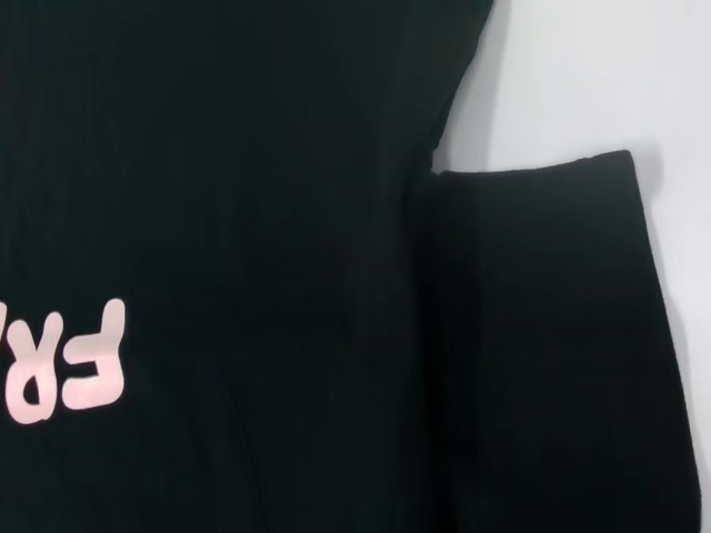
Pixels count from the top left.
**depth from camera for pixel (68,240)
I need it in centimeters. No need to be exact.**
I'd estimate 33 centimeters.

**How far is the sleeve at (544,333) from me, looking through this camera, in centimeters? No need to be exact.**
The depth is 22 centimeters.

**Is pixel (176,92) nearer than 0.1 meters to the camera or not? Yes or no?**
No.

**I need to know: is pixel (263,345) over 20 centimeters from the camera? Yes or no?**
Yes.

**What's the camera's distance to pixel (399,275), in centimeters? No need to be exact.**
25 centimeters.

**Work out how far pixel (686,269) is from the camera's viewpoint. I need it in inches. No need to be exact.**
Roughly 8 inches from the viewpoint.

